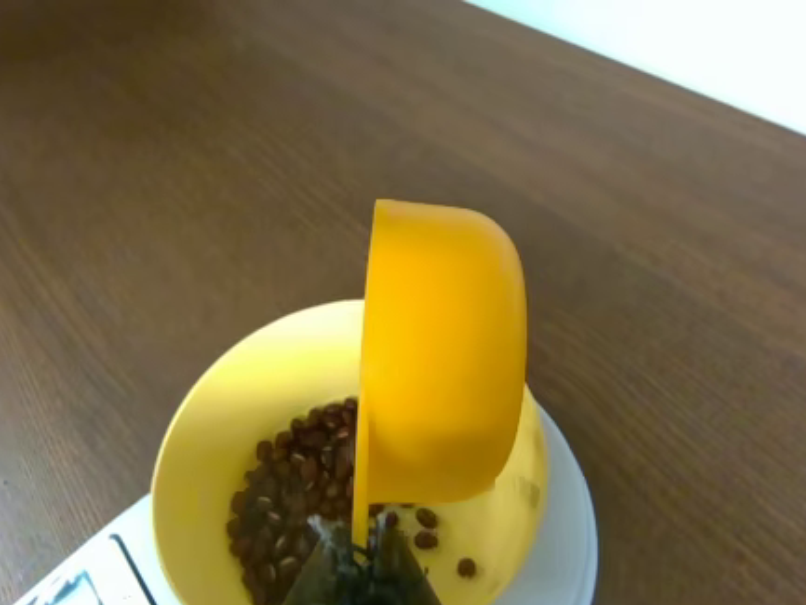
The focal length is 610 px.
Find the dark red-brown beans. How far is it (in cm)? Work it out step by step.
Position in the image: (293, 494)
Opposite edges: (249, 593), (343, 398)
Size in pixels = √((343 - 249)² + (593 - 398)²) = 216 px
Actual size ≈ 7.8 cm
Distance from the camera = focal length · actual size / size in pixels = 610 · 7.8 / 216 = 22.0 cm
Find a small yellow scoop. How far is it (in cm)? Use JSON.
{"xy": [443, 354], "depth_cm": 9.7}
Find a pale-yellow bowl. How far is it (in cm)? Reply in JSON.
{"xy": [200, 438], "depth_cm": 20.4}
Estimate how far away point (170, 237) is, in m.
0.38
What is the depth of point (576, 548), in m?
0.20
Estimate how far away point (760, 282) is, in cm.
29.9
